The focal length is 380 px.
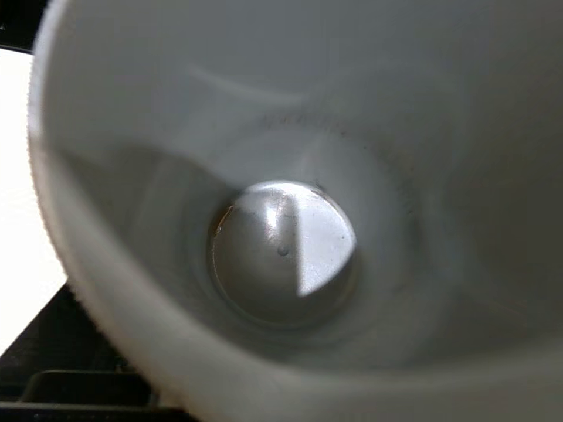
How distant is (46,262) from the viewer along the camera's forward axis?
14.7cm

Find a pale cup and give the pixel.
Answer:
(282, 251)

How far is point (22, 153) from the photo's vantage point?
0.536 ft

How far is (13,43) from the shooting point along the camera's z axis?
176mm

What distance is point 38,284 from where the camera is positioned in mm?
144

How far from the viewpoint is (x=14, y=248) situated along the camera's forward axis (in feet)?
0.483
